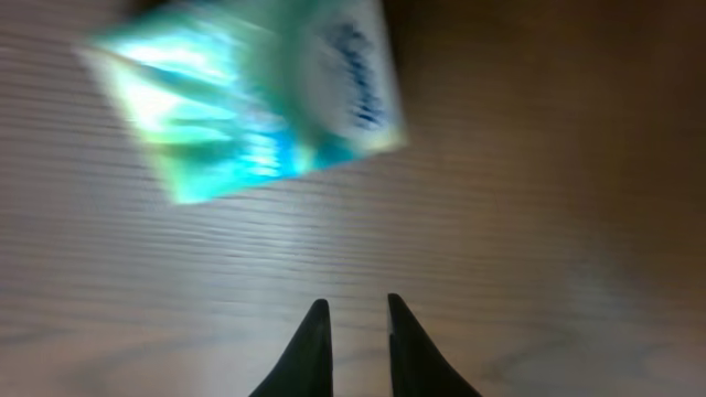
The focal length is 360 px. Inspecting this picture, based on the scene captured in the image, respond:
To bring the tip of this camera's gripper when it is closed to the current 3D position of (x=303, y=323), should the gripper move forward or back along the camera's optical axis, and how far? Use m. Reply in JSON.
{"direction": "back", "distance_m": 0.018}

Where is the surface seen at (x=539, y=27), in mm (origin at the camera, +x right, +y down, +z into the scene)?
(69, -61, 128)

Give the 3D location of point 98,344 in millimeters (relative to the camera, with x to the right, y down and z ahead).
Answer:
(-127, 75, 180)

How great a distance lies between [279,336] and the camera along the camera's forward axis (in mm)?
193

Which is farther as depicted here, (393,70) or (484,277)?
(484,277)

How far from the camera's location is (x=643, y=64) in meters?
0.140

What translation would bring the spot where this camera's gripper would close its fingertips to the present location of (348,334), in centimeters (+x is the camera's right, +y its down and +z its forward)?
(-0.1, 4.2, 10.4)

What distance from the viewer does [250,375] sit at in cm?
20.6

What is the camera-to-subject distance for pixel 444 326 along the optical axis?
0.674 feet

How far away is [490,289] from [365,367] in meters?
0.088

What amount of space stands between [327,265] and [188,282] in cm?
6.6

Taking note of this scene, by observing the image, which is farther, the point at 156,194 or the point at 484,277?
the point at 484,277

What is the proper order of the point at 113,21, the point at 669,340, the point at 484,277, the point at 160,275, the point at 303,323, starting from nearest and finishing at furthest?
the point at 303,323
the point at 113,21
the point at 160,275
the point at 484,277
the point at 669,340

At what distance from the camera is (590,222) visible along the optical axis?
0.179 meters

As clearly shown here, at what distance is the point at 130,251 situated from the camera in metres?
0.155

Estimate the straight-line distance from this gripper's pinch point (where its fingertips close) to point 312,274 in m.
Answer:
0.081

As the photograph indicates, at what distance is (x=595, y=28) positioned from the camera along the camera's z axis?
131 mm

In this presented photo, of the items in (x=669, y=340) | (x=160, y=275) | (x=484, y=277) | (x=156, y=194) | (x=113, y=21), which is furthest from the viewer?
(x=669, y=340)

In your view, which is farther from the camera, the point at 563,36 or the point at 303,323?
the point at 563,36

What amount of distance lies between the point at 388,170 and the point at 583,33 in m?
0.088

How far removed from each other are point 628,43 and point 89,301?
254 millimetres

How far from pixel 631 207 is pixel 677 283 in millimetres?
80

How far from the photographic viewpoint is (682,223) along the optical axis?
0.188m

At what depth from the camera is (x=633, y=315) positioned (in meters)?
0.223

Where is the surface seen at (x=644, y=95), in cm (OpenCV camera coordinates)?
(12.3, -4.2, 14.7)

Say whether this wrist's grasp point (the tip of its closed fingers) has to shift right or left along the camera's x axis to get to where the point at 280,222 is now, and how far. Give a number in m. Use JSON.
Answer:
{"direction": "left", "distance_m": 0.030}

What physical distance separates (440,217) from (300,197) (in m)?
0.065
